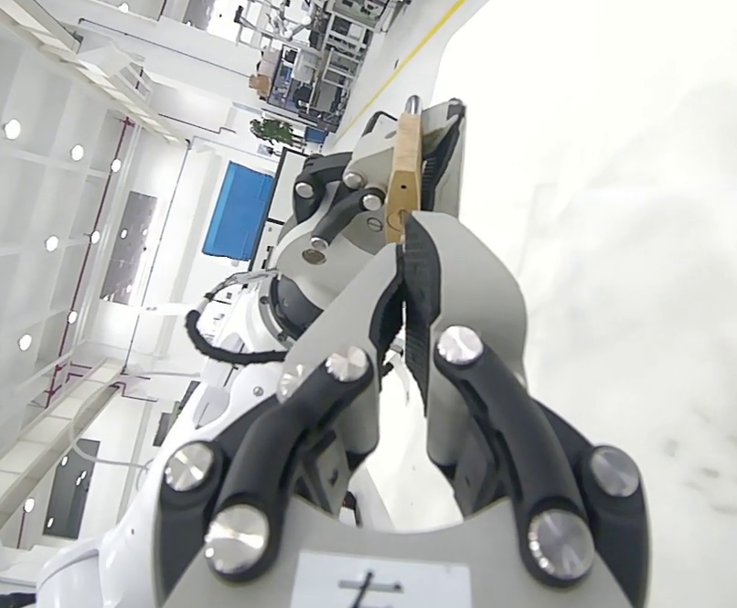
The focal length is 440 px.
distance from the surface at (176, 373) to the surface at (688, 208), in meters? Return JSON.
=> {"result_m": 6.74}
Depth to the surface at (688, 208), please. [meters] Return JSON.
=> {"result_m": 0.20}
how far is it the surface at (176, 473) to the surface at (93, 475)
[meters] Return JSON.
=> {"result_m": 7.10}
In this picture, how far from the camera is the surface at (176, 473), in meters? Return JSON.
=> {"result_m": 0.07}
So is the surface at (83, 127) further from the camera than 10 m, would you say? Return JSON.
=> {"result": false}
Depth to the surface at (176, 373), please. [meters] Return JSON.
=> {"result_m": 6.27}
